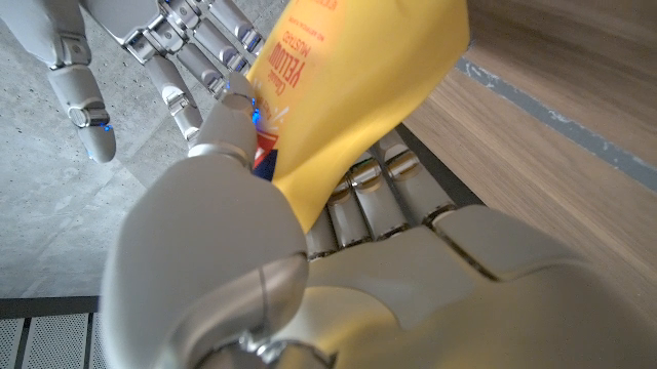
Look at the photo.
Estimate depth: the bottle at (359, 82). Measure in cm. Number only.
8.2
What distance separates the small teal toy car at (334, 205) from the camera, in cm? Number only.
small teal toy car not found
As seen in the photo, which lies farther from the camera: the point at (390, 191) or the point at (595, 254)?
point at (595, 254)
